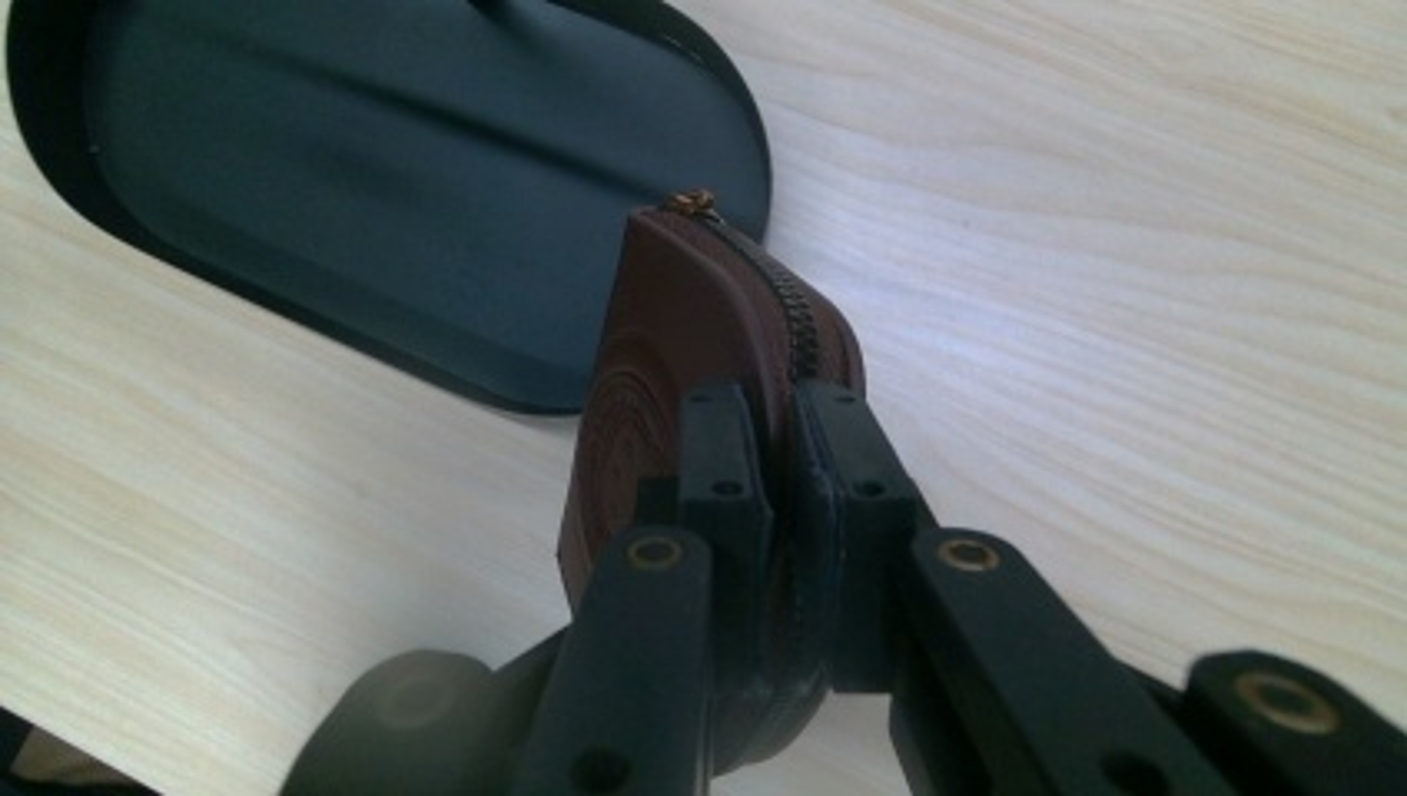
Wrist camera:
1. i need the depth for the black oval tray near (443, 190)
roughly 27.9 centimetres
